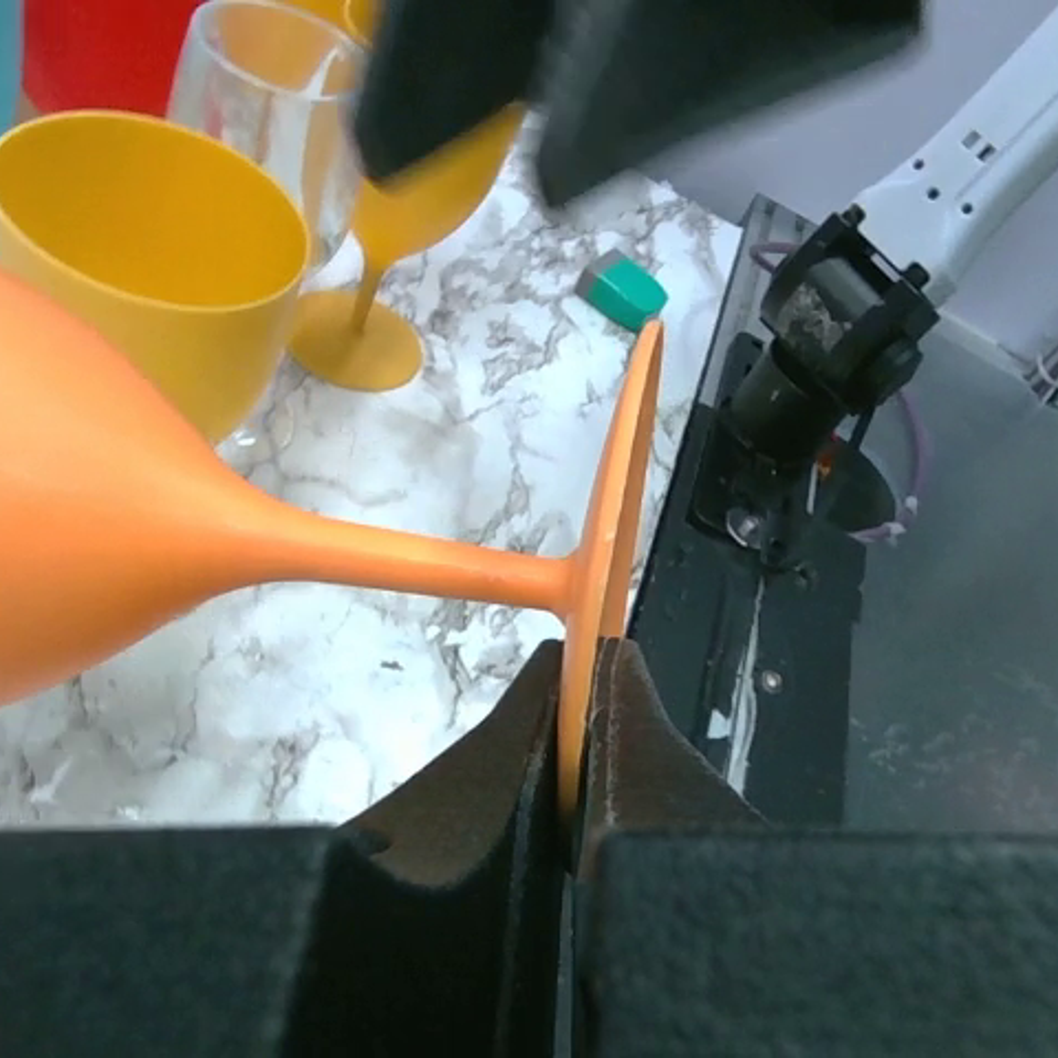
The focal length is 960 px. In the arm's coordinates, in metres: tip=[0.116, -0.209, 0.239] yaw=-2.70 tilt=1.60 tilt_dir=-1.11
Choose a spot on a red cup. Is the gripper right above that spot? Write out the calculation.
Red cup: pixel (102, 45)
Spot straight below the gripper: (319, 1041)
Error right in the picture ≈ -0.166 m
Error up in the picture ≈ 0.290 m
Picture right, in the arm's axes = (cos(yaw), sin(yaw)) = (cos(-2.70), sin(-2.70)) = (-0.904, -0.427)
Picture up, in the arm's axes = (-sin(yaw), cos(yaw)) = (0.427, -0.904)
Move = error right × picture right + error up × picture up = -0.166 × (-0.904, -0.427) + 0.290 × (0.427, -0.904) = (0.274, -0.191) m
New position = tip + move = (0.116, -0.209) + (0.274, -0.191) = (0.390, -0.400) m
Length of the move = √(0.274² + (-0.191)²) = 0.334 m
Lined up (within 0.02 m)? 0.334 ≥ 0.02, so no
